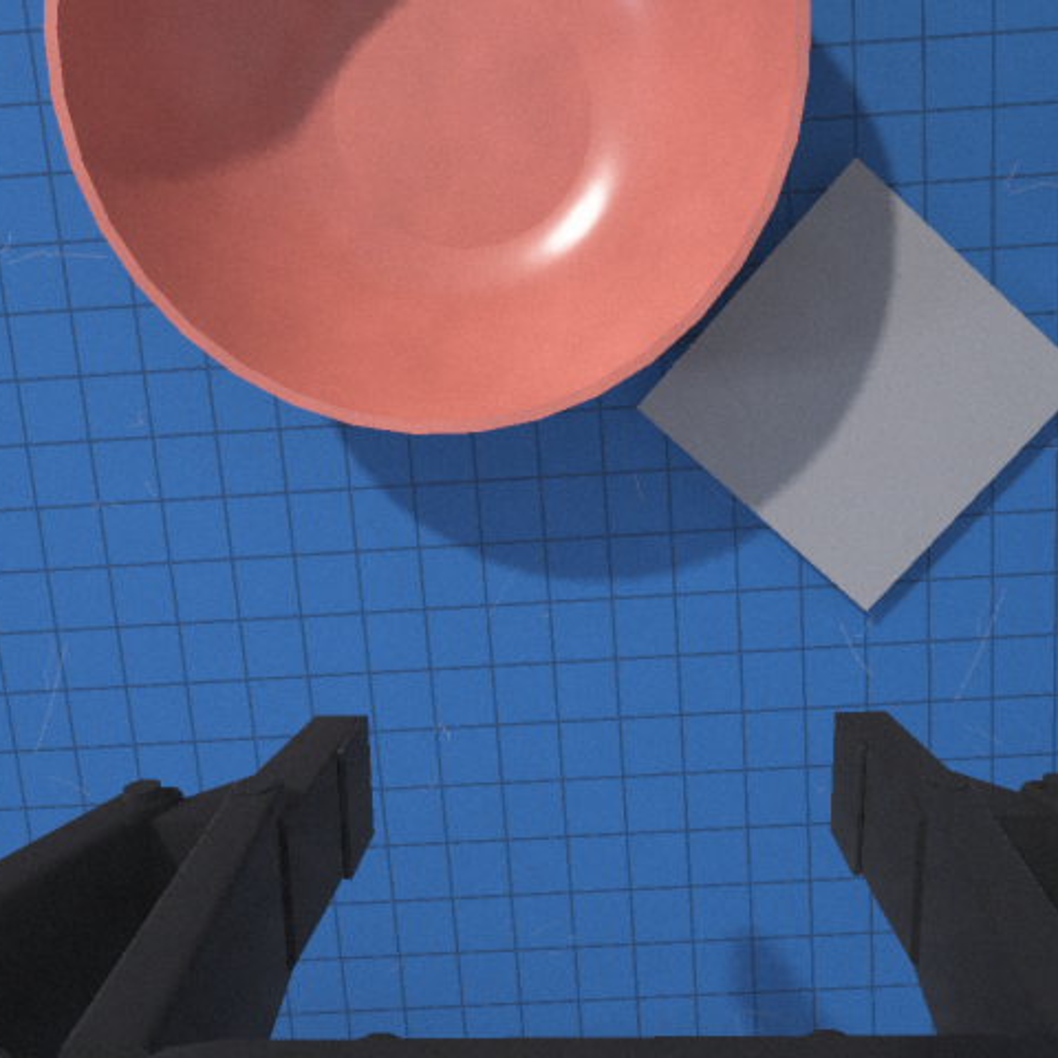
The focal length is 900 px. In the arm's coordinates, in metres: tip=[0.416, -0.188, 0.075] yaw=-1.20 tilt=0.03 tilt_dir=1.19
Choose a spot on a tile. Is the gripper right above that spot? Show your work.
Tile: at (862, 386)
Where the gripper would land: (608, 605)
Offset right in the picture ≈ 0.074 m
Offset up in the picture ≈ 0.066 m
Picture right, in the arm's axes = (cos(yaw), sin(yaw)) = (cos(-1.20), sin(-1.20)) = (0.362, -0.932)
Picture up, in the arm's axes = (-sin(yaw), cos(yaw)) = (0.932, 0.362)
Move = offset right × picture right + offset up × picture up = 0.074 × (0.362, -0.932) + 0.066 × (0.932, 0.362) = (0.088, -0.045) m
Goal = tip + move = (0.416, -0.188) + (0.088, -0.045) = (0.504, -0.233) m
Length of the move = √(0.088² + (-0.045)²) = 0.099 m
Lined up (within 0.02 m)? 0.099 ≥ 0.02, so no
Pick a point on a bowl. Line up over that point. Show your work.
Bowl: at (430, 184)
Where the gripper would land: (608, 605)
Offset right in the picture ≈ -0.049 m
Offset up in the picture ≈ 0.123 m
Picture right, in the arm's axes = (cos(yaw), sin(yaw)) = (cos(-1.20), sin(-1.20)) = (0.362, -0.932)
Picture up, in the arm's axes = (-sin(yaw), cos(yaw)) = (0.932, 0.362)
Move = offset right × picture right + offset up × picture up = -0.049 × (0.362, -0.932) + 0.123 × (0.932, 0.362) = (0.097, 0.090) m
Goal = tip + move = (0.416, -0.188) + (0.097, 0.090) = (0.513, -0.098) m
Length of the move = √(0.097² + 0.090²) = 0.132 m
Lined up to begin with (within 0.02 m)? 0.132 ≥ 0.02, so no
